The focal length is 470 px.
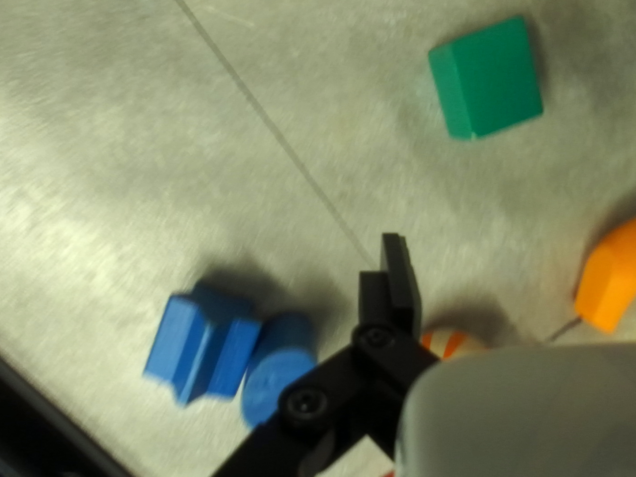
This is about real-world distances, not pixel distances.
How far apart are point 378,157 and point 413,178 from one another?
2.0 cm

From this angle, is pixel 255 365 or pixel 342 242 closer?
pixel 255 365

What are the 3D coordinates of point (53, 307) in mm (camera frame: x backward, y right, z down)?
(-232, -127, 33)

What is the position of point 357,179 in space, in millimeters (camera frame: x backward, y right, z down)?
(-225, 19, -29)

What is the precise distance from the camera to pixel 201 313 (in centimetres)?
20.5

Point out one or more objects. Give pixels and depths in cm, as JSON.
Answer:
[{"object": "green block", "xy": [491, 80], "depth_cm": 18.5}, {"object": "blue ridged block", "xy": [198, 340], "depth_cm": 20.5}]

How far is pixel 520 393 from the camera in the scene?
7.2cm

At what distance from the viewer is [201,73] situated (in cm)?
21.1

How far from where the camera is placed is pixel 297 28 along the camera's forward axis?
208 millimetres

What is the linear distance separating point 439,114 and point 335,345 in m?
0.127

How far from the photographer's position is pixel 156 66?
20.9 centimetres

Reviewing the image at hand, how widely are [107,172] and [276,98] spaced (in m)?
0.084

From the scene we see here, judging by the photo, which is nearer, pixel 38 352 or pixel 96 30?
pixel 96 30

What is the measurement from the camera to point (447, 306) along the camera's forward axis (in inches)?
9.57

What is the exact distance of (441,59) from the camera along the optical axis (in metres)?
0.197

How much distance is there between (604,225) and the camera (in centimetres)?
23.7

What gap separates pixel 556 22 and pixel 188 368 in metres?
0.228

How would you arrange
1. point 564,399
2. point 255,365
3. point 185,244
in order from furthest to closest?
point 185,244
point 255,365
point 564,399
